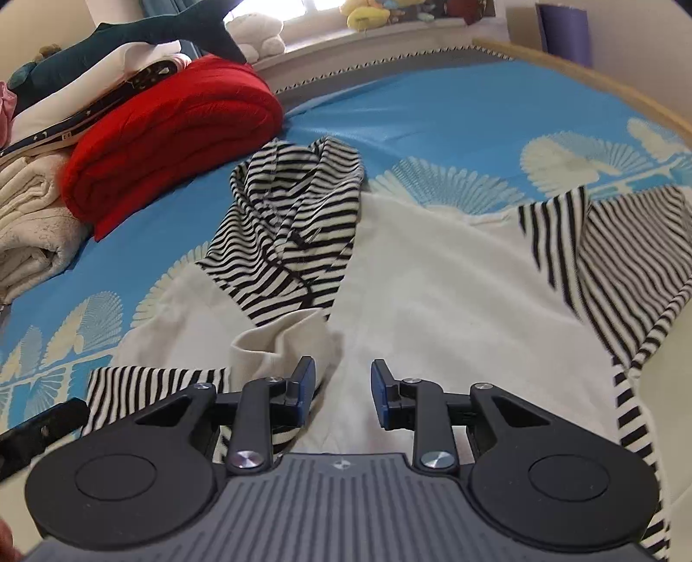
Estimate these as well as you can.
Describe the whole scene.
A hooded top with a cream body and black-and-white striped sleeves and hood is spread out on a bed with a blue patterned cover. Folded bedding, including a red piece, is stacked at the left, and soft toys sit by the window behind. The black jaws of a gripper are in the foreground.
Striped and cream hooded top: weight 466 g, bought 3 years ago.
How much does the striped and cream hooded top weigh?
466 g
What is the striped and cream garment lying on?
It is lying on a blue bed cover with a pale shell-like pattern.
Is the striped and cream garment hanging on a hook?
No, it is lying spread out on the bed.
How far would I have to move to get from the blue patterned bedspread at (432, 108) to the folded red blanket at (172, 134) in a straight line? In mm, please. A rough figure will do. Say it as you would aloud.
five hundred fifty-eight millimetres
